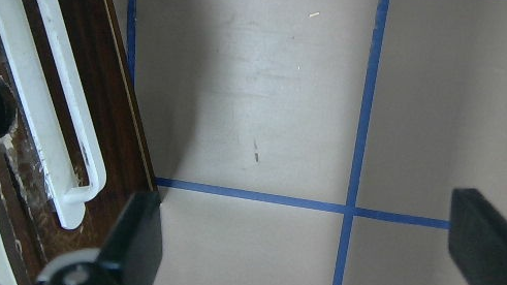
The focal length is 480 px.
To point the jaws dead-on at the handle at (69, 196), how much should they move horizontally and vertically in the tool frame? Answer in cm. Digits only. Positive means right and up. (-15.6, -7.7)
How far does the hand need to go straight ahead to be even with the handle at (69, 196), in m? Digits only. 0.166
